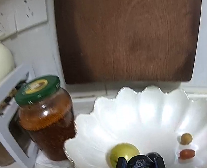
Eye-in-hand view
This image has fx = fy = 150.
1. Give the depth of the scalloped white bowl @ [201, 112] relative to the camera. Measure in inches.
The depth is 10 in.
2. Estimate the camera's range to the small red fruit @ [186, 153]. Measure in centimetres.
Roughly 21 cm.
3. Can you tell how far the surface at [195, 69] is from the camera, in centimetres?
I'd say 31 cm.
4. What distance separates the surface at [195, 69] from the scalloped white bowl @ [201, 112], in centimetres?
That's roughly 11 cm.
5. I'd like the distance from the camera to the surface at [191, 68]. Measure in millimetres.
Around 273 mm.
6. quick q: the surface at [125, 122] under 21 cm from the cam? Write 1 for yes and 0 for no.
0
